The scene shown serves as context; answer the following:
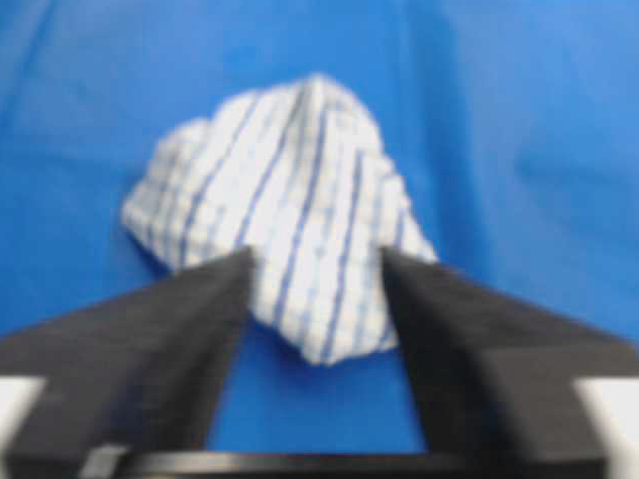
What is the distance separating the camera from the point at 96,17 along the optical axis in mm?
489

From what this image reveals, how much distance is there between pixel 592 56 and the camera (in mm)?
500

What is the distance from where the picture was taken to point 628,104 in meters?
0.47

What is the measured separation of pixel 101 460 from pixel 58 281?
0.27 meters

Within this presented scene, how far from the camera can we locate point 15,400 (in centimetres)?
9.0

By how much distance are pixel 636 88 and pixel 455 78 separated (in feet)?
0.45

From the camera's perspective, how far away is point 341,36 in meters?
0.50

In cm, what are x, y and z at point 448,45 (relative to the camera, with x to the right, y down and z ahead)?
(10.0, -15.0, 49.7)

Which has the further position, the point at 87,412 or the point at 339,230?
the point at 339,230

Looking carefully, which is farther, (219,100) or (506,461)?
(219,100)

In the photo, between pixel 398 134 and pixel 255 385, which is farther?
pixel 398 134

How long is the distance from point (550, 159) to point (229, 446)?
27.7 centimetres

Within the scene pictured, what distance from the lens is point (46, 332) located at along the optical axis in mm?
100

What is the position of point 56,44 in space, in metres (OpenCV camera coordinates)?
(-0.193, -0.143, 0.465)

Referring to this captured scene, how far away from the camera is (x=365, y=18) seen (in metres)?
0.51

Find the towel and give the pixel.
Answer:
(285, 214)

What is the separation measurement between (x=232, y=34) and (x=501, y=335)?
433 mm

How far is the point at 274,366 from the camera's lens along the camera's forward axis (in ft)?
1.05
